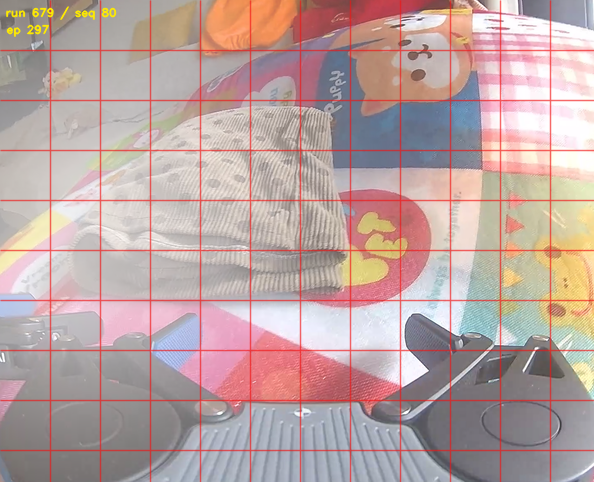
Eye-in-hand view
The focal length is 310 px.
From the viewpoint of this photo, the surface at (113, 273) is 0.19 m away.
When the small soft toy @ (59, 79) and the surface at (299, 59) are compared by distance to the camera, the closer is the surface at (299, 59).
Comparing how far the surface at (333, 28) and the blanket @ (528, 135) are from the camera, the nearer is the blanket @ (528, 135).
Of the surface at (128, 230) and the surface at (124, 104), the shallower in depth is the surface at (128, 230).
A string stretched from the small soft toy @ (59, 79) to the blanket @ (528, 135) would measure 2.24 m.
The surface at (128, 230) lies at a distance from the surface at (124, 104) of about 1.40 m.
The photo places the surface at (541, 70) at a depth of 0.20 m.
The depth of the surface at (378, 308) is 0.18 m.
